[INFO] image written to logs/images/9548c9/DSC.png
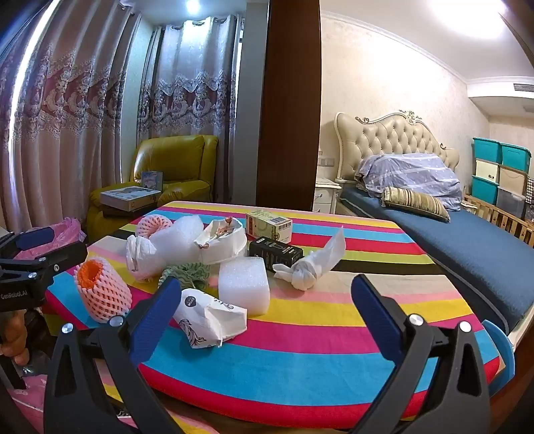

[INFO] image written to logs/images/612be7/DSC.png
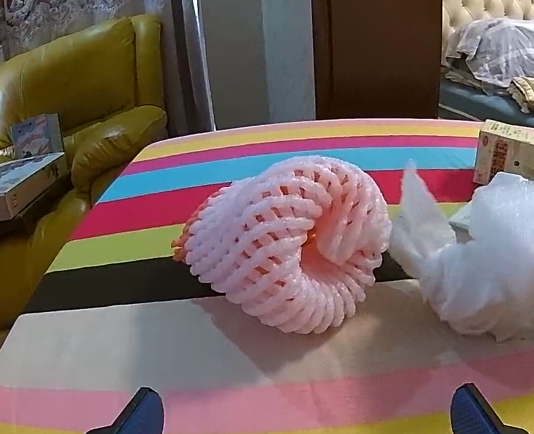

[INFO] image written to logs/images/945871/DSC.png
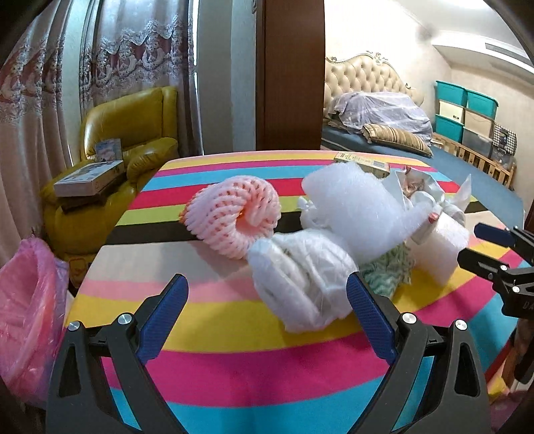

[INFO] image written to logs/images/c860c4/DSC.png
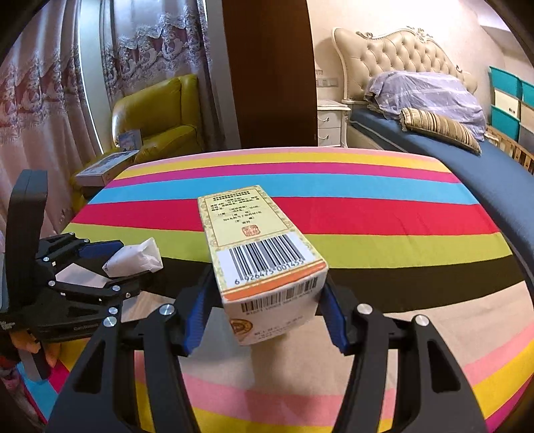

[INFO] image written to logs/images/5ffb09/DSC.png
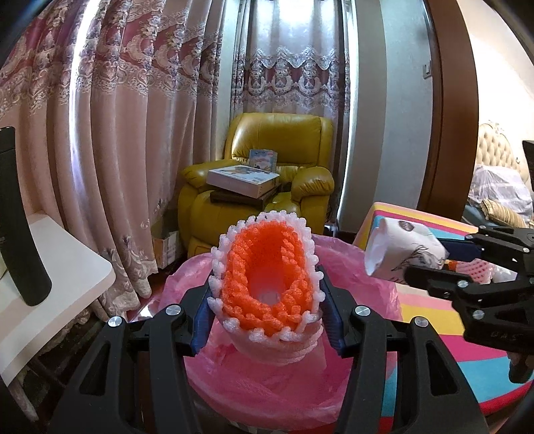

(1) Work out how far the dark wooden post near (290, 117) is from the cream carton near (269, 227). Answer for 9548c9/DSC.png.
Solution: 0.633 meters
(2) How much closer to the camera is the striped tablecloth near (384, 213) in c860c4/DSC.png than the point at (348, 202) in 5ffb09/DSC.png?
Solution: 1.439 meters
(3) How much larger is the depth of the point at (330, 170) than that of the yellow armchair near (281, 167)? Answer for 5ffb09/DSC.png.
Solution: 0.246 meters
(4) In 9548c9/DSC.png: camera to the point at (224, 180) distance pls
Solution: 1.931 meters
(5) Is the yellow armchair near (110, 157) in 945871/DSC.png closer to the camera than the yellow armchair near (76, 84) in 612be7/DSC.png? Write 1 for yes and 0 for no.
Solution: 1
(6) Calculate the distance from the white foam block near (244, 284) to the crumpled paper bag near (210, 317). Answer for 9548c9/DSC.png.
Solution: 0.060 meters
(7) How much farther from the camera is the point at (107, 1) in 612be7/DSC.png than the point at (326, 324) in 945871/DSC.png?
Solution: 1.298 meters
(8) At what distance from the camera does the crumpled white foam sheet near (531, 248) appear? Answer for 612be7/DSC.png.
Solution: 0.115 meters
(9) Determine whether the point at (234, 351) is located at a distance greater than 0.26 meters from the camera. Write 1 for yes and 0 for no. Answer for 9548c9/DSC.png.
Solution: 0
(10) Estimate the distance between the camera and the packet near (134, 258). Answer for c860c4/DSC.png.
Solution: 0.166 meters
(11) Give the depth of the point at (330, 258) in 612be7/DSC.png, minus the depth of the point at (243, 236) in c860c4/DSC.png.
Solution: 0.050 meters
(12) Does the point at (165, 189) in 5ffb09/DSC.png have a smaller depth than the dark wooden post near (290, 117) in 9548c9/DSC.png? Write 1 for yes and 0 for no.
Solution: 0
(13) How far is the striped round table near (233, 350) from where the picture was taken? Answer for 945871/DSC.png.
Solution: 0.126 meters
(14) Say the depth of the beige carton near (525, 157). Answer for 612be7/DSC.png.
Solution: 0.252 meters
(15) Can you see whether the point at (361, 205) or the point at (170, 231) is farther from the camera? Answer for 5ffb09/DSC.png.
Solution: the point at (361, 205)
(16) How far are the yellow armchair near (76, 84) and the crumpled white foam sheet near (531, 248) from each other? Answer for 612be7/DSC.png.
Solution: 1.528 meters
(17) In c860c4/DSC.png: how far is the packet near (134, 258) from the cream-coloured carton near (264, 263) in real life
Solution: 0.146 meters
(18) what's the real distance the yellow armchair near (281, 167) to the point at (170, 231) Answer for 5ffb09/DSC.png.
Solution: 0.903 meters
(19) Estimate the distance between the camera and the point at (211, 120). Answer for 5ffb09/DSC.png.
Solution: 1.338 meters
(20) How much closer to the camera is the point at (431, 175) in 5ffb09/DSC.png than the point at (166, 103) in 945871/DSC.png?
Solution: 0.511 meters
